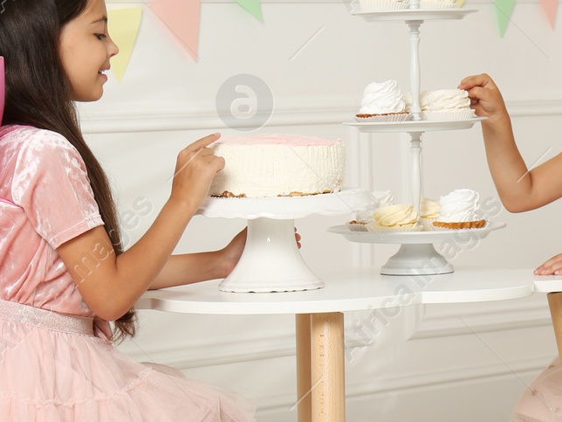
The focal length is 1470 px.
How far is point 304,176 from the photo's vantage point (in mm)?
2367

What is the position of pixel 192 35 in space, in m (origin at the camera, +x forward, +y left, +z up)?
(3.77, 0.22, 0.44)

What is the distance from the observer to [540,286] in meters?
2.39

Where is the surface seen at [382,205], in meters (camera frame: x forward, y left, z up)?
(2.65, -0.18, 0.01)

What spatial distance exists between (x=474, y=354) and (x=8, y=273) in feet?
7.15

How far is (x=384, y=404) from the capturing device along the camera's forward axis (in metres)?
4.08

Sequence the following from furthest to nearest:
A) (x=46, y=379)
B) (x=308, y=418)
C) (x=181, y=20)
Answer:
(x=181, y=20)
(x=308, y=418)
(x=46, y=379)

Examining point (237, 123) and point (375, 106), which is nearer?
point (375, 106)

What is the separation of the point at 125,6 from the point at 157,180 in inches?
17.0

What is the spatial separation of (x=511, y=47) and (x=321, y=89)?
695mm

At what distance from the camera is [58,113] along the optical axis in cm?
242

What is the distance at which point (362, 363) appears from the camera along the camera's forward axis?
4.06 m

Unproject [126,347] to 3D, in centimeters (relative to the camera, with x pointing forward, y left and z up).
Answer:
(367, 38, -34)

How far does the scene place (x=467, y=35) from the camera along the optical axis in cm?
425

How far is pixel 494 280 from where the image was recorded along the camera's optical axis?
2488 mm

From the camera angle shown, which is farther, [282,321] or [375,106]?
[282,321]

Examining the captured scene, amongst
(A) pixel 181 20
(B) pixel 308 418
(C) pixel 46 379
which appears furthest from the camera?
(A) pixel 181 20

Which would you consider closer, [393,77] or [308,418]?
[308,418]

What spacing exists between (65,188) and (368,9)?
24.8 inches

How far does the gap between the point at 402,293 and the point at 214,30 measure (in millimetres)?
1610

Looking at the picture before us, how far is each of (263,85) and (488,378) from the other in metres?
1.13

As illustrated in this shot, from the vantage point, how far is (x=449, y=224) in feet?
8.33

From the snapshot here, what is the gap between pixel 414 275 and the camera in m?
2.56
